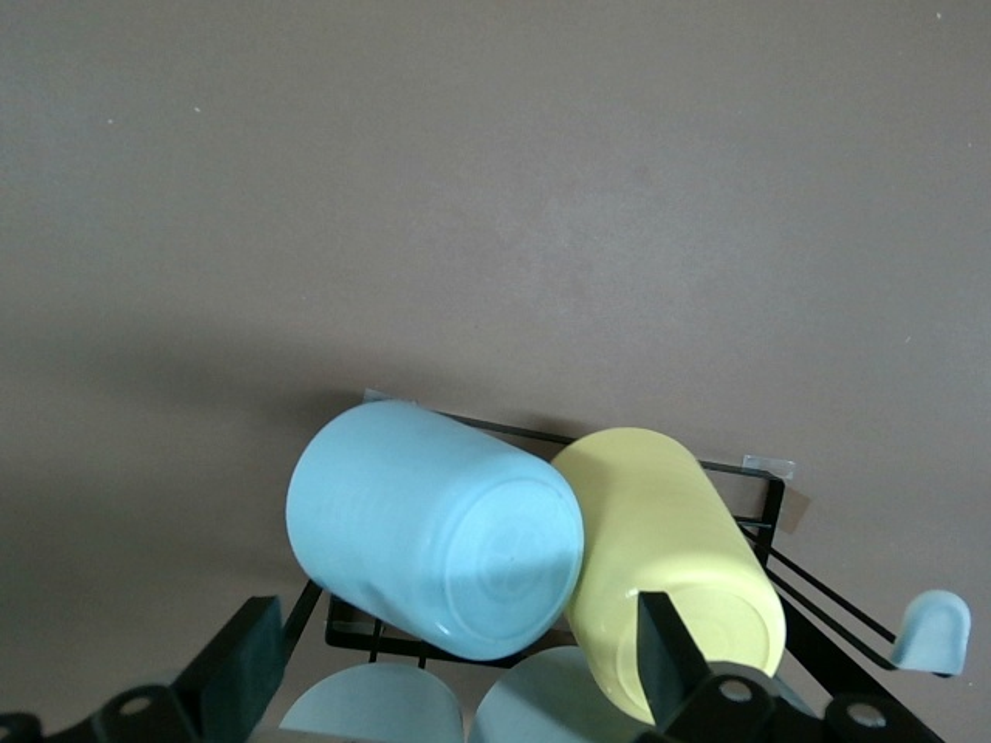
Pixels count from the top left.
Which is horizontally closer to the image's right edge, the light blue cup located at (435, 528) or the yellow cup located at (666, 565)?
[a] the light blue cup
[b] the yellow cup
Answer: [b]
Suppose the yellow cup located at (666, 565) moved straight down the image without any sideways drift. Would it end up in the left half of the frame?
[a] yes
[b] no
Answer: [b]
